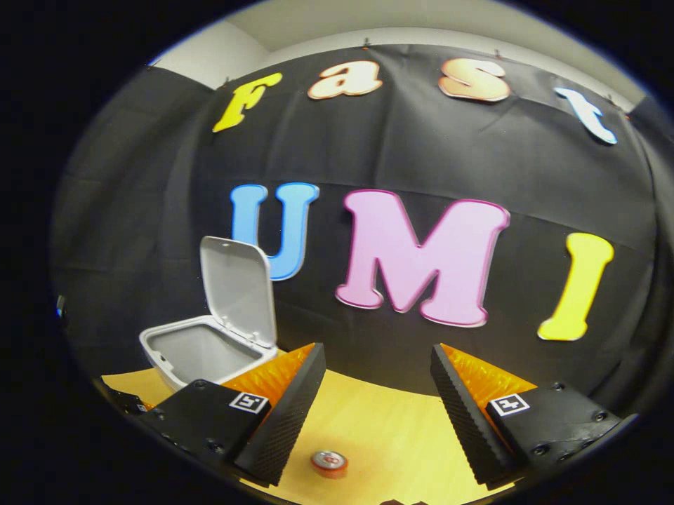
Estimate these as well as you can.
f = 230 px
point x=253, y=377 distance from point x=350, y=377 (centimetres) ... 61.4
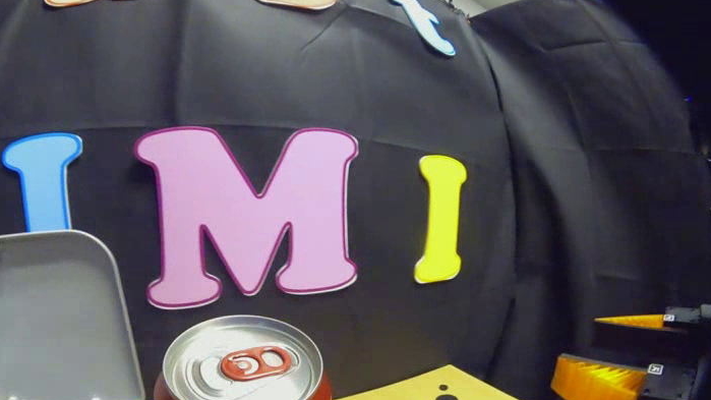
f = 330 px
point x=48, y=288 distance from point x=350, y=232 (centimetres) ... 47.0
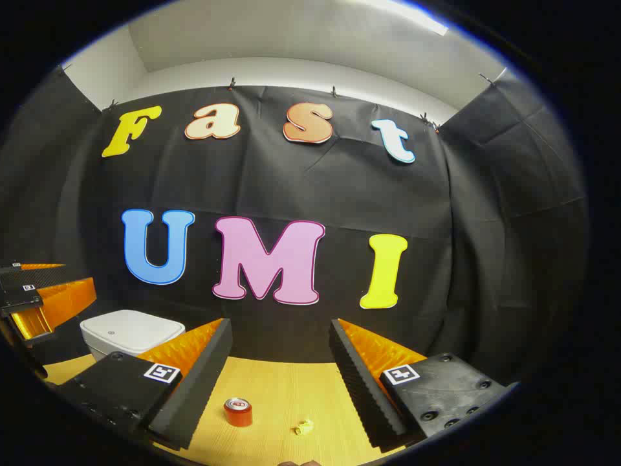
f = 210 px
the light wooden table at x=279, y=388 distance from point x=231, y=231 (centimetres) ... 58.3
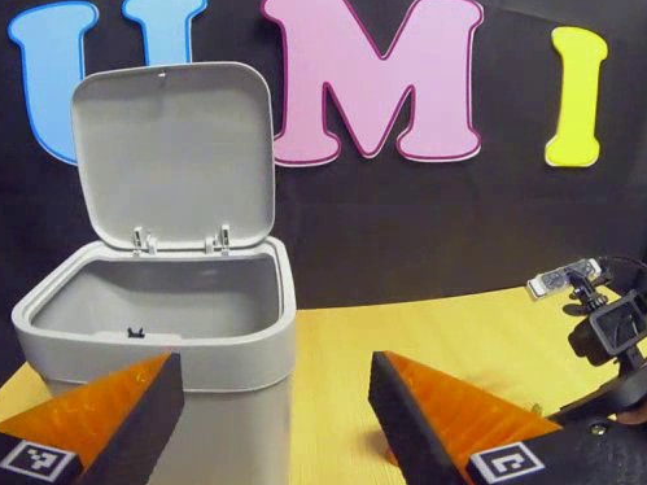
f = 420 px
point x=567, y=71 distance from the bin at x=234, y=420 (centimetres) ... 78.0
